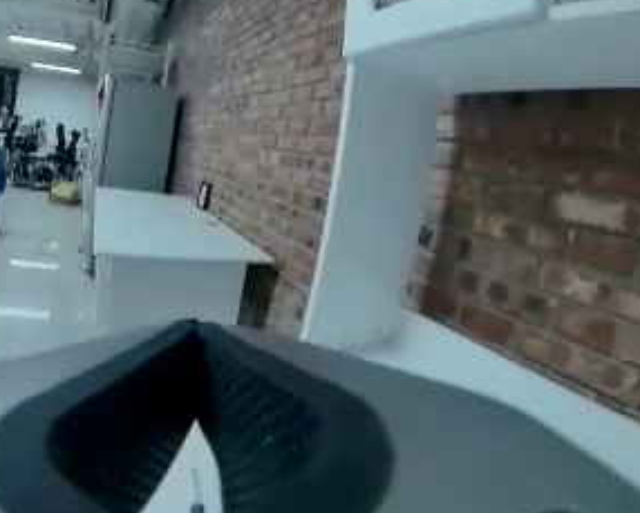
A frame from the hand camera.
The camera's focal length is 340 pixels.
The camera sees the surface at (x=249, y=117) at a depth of 4.6 ft.
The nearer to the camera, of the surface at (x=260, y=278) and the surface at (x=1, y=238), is the surface at (x=260, y=278).
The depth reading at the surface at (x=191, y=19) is 7.1 ft.
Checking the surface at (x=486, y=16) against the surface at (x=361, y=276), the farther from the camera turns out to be the surface at (x=361, y=276).
